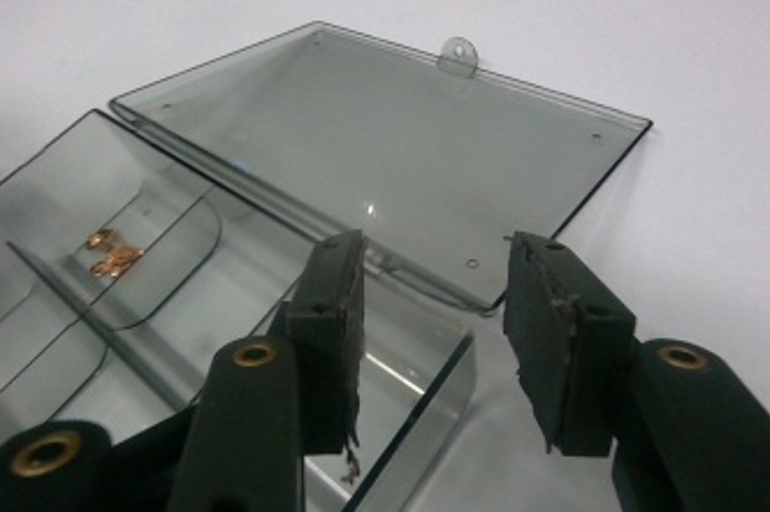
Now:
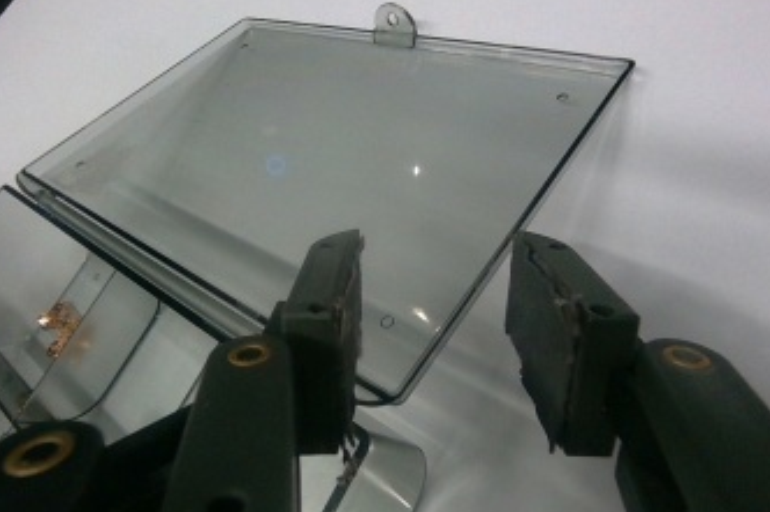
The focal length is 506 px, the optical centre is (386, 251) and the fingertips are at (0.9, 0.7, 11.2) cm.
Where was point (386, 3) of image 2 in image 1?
[456, 37]
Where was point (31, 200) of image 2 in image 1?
[128, 125]
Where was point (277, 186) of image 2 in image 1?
[337, 162]
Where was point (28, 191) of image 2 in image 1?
[125, 118]
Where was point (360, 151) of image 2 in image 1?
[418, 148]
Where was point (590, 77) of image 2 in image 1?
[618, 127]
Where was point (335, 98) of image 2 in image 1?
[398, 102]
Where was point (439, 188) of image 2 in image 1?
[487, 188]
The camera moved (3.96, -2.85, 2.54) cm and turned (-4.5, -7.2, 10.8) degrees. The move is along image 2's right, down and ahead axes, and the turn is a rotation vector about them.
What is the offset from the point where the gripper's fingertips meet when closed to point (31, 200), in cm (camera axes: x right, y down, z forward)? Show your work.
Same point in image 1: (128, 125)
Lens distortion: small
With the camera's turn undone = (128, 125) rotated by (4.5, 7.2, -10.8) degrees = (178, 134)
Parallax in x = 178 − 31 = 147 px
Pixels from centre = 178 − 386 = -208 px
Depth = (focal length × move right − pixels from centre × move ahead) ÷ parallax = (506 × 3.96 − (-208) × 2.54) ÷ 147 = (2003.76 − (-528.32)) ÷ 147 = 2532.08 ÷ 147 = 17.2 cm
Right of the camera = (x − centre x) × depth ÷ focal length = (31 − 386) × 17.2 ÷ 506 = -12.1 cm
Down from the camera = (y − centre y) × depth ÷ focal length = (200 − 251) × 17.2 ÷ 506 = -1.7 cm
From the fingertips = (right, down, depth) − fingertips = (-12.1, -1.7, 17.2) − (0.9, 0.7, 11.2) = (-13.0, -2.4, 6.0) cm
Is that point where the fingertips would close? no
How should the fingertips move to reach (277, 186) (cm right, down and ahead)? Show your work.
Same point in image 1: (337, 162)
Lens distortion: small
With the camera's turn undone = (337, 162) rotated by (4.5, 7.2, -10.8) degrees = (380, 126)
Parallax in x = 380 − 277 = 103 px
Pixels from centre = 380 − 386 = -6 px
Depth = (focal length × move right − pixels from centre × move ahead) ÷ parallax = (506 × 3.96 − (-6) × 2.54) ÷ 103 = (2003.76 − (-15.24)) ÷ 103 = 2019 ÷ 103 = 19.6 cm
Right of the camera = (x − centre x) × depth ÷ focal length = (277 − 386) × 19.6 ÷ 506 = -4.2 cm
Down from the camera = (y − centre y) × depth ÷ focal length = (186 − 251) × 19.6 ÷ 506 = -2.5 cm
From the fingertips = (right, down, depth) − fingertips = (-4.2, -2.5, 19.6) − (0.9, 0.7, 11.2) = (-5.1, -3.2, 8.4) cm
Is that point where the fingertips would close? no
